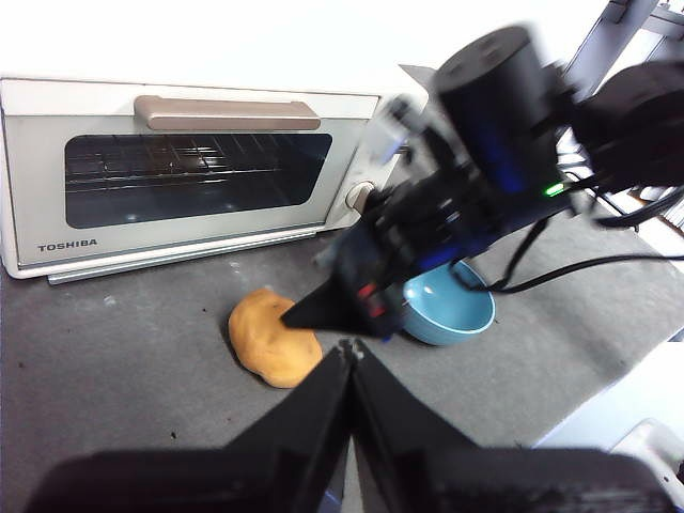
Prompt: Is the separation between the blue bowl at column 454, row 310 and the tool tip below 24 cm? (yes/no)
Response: No.

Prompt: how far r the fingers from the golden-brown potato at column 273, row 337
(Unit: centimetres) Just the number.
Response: 28.2

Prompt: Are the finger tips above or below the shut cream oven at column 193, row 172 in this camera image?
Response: Below.

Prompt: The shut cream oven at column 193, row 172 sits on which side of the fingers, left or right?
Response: left

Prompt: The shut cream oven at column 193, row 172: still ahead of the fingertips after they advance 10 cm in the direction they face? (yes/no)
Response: Yes.

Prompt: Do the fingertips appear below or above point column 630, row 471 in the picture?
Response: Above.

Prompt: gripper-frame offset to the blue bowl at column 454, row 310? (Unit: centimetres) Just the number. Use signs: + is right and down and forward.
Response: (11.6, 17.5, 38.2)

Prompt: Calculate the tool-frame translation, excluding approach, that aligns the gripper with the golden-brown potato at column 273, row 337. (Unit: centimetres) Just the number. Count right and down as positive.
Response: (-6.4, 12.9)

